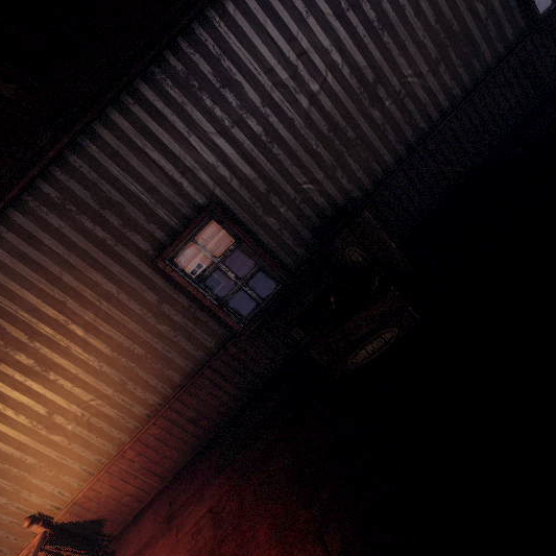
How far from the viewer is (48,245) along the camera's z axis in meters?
4.01

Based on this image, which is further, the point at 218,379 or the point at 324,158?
the point at 218,379

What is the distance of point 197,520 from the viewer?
3.86 m

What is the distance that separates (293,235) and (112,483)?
4312mm

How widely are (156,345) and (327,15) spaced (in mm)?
4644

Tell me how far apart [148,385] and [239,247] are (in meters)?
11.3

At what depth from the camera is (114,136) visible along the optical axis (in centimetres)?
389

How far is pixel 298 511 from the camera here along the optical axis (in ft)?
9.58

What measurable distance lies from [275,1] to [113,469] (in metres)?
6.34

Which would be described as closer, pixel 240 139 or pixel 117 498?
pixel 240 139

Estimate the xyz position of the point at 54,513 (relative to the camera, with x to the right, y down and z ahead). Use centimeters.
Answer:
(-308, 327, 475)

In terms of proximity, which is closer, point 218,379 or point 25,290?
point 25,290

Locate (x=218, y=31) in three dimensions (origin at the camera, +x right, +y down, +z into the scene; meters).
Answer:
(-0.66, -2.78, 3.86)

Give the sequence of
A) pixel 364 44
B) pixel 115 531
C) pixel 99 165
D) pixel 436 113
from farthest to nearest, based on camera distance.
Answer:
pixel 115 531 > pixel 436 113 > pixel 364 44 > pixel 99 165

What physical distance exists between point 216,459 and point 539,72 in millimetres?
7141

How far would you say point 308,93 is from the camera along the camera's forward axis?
4.20m

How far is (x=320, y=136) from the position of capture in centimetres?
434

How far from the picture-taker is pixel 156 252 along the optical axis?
168 inches

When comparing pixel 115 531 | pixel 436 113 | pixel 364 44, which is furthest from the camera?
pixel 115 531

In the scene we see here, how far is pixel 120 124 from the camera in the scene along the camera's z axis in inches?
153

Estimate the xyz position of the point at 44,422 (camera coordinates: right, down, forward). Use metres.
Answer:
(-3.00, 1.87, 4.45)

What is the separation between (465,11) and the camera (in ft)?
14.3

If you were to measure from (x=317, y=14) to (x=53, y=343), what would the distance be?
512 centimetres
